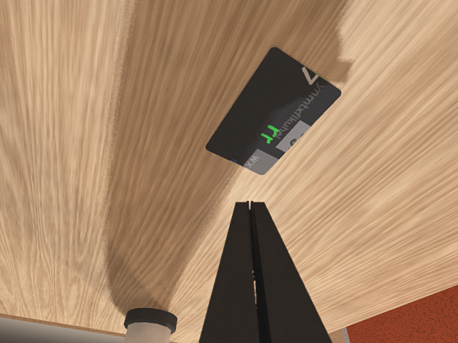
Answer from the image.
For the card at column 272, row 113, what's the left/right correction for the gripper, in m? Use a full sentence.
Lining my fingers up with the card at column 272, row 113 takes a sideways move of 0.019m right.
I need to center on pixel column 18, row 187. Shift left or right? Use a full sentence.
The side of the gripper that pixel column 18, row 187 is on is the left.
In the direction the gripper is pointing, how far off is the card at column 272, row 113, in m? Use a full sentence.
Looking down the gripper's axis, the fingertips are behind the card at column 272, row 113 by 0.074m.
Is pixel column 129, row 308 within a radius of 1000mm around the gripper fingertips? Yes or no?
Yes
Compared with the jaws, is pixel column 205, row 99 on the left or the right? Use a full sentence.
To line up with pixel column 205, row 99, the gripper must shift left.
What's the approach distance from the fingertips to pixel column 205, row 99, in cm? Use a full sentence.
The forward distance from the fingertips along the gripper's pointing direction to pixel column 205, row 99 is 7.6cm.
